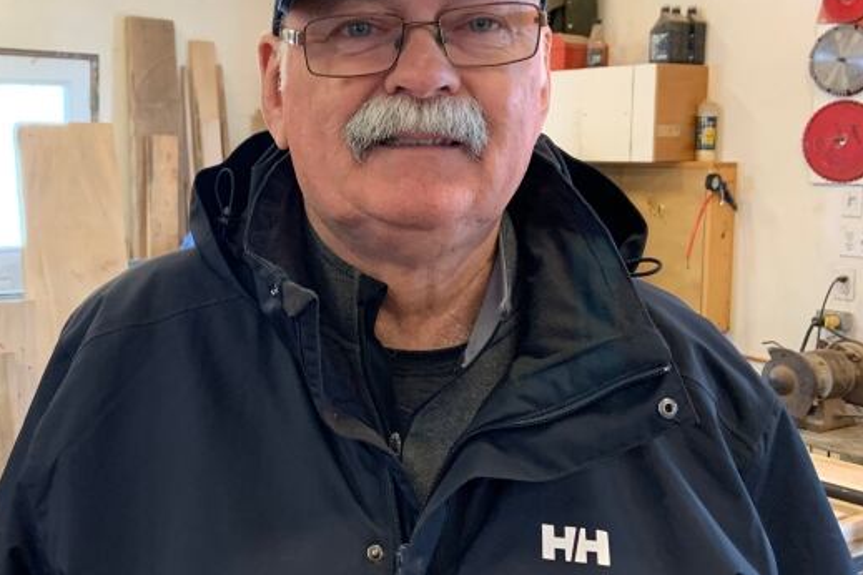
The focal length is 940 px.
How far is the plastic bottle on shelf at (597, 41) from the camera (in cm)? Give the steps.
Edge pixels: (598, 21), (598, 67)
True size: about 20.0 cm
Size in the image = 67 - 21 = 46 px
Depth = focal length * true size / size in the image = 940 * 20.0 / 46 = 408.7 cm
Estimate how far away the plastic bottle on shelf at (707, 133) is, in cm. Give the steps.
Edge pixels: (708, 98), (705, 161)
True size: about 24.6 cm
Size in the image = sqrt((708 - 705)^2 + (161 - 98)^2) = 63 px
Depth = focal length * true size / size in the image = 940 * 24.6 / 63 = 367.0 cm
